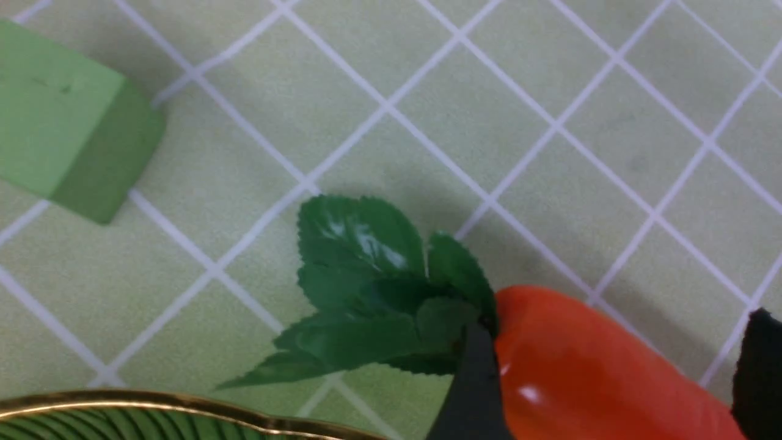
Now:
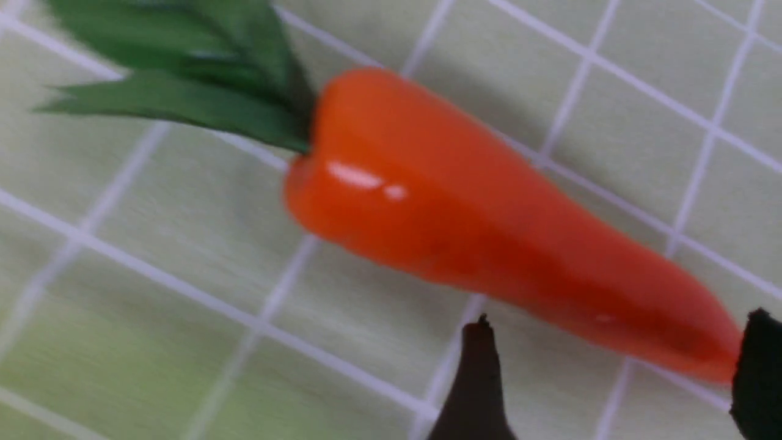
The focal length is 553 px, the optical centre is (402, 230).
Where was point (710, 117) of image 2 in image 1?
out of view
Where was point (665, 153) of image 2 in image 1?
out of view
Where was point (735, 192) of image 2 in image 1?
out of view
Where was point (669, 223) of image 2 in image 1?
out of view
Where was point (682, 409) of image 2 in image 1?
out of view
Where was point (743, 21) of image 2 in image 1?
out of view
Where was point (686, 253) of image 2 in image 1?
out of view
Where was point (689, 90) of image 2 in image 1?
out of view
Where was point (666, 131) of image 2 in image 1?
out of view
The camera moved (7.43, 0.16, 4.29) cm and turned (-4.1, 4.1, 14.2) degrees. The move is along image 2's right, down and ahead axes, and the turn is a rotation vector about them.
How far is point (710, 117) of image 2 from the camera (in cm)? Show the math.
In image 1: out of view, so can't triangulate
Depth ~ 18.4 cm
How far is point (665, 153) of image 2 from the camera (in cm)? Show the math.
In image 1: out of view, so can't triangulate
Depth ~ 17.7 cm
